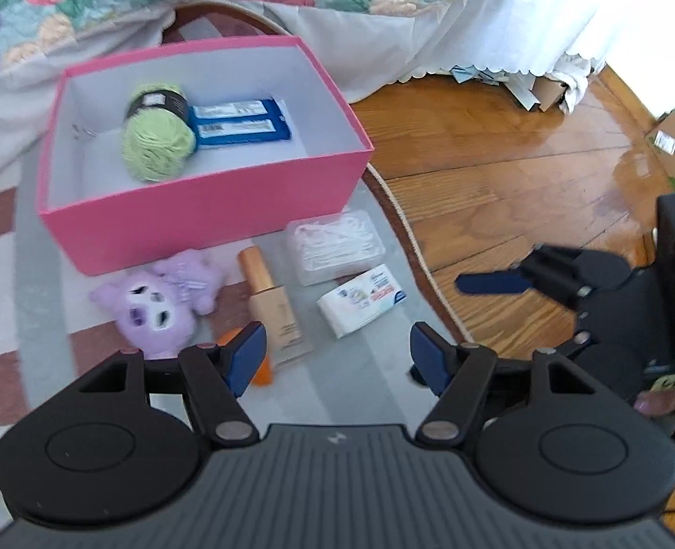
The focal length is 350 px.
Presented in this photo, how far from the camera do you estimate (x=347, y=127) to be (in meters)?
0.322

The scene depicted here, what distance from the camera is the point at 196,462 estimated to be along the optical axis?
0.173 ft

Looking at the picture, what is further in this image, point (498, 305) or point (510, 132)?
point (510, 132)

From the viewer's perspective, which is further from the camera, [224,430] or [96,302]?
[96,302]

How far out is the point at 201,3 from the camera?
1.033ft

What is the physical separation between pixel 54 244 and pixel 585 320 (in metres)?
0.448

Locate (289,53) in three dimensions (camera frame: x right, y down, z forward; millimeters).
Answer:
(-59, -271, 368)

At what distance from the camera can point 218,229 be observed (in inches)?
12.11

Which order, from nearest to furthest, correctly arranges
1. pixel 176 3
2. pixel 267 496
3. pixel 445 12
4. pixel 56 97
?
pixel 267 496 → pixel 56 97 → pixel 176 3 → pixel 445 12

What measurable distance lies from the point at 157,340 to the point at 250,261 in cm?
11.0

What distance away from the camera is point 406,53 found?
0.424 m

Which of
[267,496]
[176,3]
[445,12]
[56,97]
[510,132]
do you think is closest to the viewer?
[267,496]

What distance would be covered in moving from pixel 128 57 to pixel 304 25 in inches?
8.71

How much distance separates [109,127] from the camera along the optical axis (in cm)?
34.3

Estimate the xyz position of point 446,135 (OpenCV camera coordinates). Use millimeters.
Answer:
(183, -229, 534)

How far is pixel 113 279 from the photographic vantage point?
0.940 ft

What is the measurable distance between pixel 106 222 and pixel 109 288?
0.059 meters

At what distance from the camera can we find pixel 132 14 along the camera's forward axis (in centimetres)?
28.4

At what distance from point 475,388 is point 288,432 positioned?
44mm

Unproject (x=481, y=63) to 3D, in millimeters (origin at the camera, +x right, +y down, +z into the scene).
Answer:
(282, -402, 550)

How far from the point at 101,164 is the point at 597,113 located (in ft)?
5.062

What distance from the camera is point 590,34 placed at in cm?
40.7

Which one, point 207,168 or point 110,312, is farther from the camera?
point 207,168
